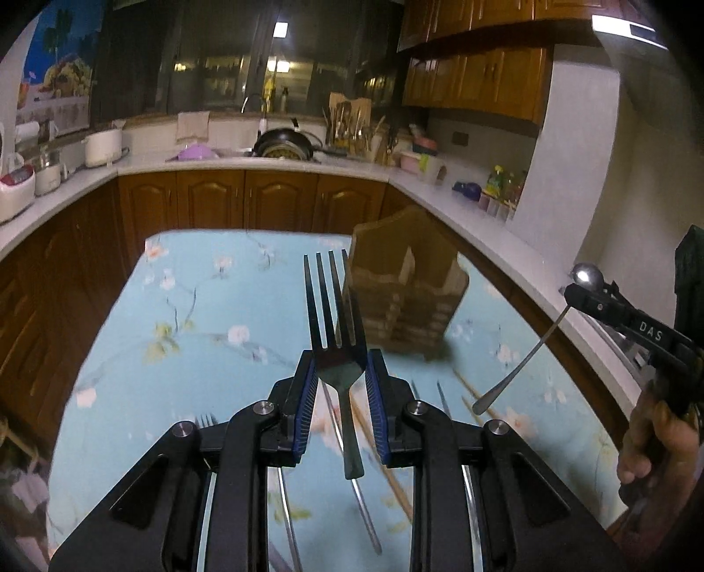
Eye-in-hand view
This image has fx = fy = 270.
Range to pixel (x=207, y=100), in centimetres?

136.9

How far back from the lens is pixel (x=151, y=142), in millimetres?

1292

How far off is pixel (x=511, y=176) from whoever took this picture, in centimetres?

105.8

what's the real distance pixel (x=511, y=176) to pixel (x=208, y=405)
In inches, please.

57.1

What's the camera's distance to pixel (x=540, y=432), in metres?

0.262

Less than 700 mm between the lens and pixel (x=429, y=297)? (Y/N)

Y

